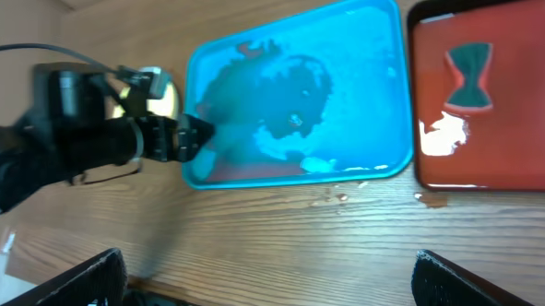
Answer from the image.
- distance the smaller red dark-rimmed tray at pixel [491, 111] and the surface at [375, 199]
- 18.6 cm.
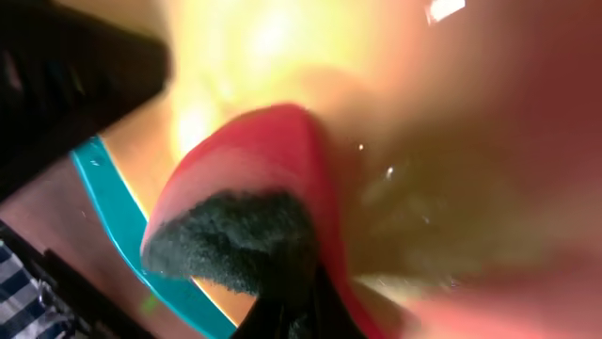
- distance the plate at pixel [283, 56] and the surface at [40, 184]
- 26.8 cm.
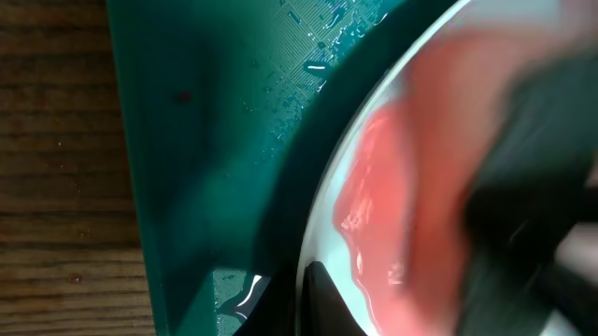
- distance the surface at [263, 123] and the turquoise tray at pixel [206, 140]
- 1.6 cm.
